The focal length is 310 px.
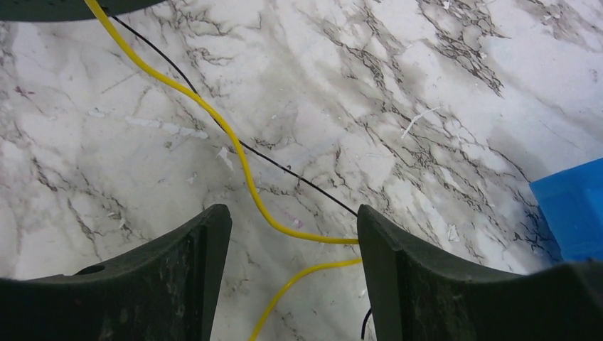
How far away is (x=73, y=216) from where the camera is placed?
19.3cm

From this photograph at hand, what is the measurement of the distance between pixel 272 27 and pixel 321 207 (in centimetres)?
15.0

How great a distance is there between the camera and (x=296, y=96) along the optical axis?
0.226m

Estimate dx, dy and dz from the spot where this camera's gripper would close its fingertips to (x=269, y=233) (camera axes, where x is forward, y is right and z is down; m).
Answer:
(0.045, -0.016, 0.020)

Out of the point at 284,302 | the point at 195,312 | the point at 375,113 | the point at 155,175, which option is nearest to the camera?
the point at 195,312

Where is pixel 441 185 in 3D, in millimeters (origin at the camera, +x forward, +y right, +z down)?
(208, 94, 9)

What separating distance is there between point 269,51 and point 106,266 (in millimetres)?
200

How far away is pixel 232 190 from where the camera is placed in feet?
0.664

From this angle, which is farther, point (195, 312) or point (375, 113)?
point (375, 113)

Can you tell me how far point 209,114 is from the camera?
0.219 meters

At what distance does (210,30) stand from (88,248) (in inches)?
6.99

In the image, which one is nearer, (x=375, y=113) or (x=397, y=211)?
(x=397, y=211)

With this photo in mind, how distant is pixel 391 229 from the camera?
0.346 feet

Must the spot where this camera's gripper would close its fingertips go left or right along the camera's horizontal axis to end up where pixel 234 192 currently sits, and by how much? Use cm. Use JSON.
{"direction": "left", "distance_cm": 4.0}

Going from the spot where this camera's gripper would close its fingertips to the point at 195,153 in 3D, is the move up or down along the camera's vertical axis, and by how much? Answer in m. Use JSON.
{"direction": "up", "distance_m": 0.032}

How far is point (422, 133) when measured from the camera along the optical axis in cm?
22.0

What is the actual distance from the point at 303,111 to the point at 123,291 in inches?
6.98

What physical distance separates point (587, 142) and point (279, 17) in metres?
0.250

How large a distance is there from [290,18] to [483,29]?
0.159m

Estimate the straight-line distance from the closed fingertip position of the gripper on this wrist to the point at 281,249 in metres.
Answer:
0.052

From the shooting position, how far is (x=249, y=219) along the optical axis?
7.74 inches

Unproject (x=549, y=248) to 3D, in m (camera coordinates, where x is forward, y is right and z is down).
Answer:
(0.198, 0.159, 0.049)

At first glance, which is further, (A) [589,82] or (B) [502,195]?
(A) [589,82]

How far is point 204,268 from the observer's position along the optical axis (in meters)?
0.111

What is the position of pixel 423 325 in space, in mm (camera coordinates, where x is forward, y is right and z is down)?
(67, 26, 34)

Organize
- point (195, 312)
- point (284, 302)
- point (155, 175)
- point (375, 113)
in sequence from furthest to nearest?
point (375, 113)
point (155, 175)
point (284, 302)
point (195, 312)

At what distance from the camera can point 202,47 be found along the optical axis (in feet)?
0.775
